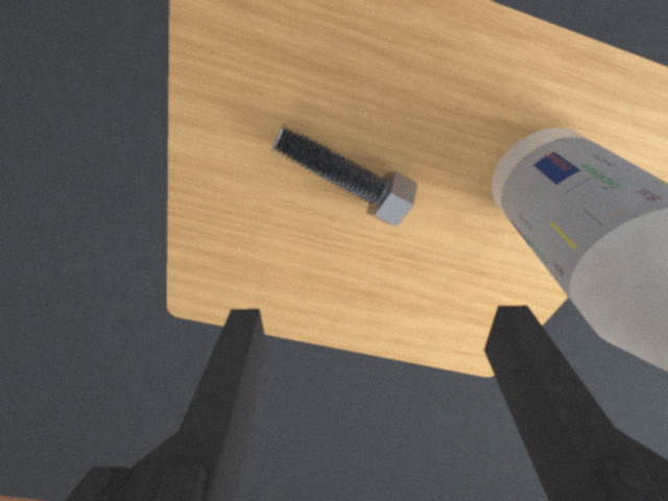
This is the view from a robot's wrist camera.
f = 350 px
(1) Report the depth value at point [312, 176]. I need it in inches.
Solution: Somewhere near 7.7 in.
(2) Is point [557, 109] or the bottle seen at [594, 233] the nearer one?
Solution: Should be the bottle seen at [594, 233].
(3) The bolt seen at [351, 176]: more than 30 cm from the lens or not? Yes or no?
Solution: No.
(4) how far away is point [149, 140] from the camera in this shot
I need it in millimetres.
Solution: Close to 185 mm.
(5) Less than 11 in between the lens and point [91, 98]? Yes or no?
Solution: Yes.
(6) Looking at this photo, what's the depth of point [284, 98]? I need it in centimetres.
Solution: 17.2 cm.
